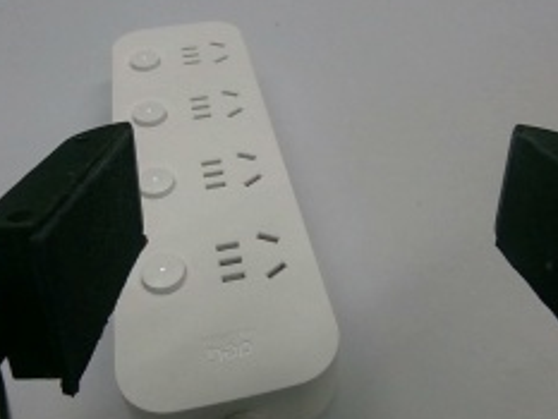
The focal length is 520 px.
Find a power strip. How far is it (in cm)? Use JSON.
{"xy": [223, 319], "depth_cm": 16.2}
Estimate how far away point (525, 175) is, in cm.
9.9
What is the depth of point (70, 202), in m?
0.079
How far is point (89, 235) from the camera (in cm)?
8.5
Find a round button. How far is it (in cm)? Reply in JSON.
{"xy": [164, 269], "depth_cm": 17.2}
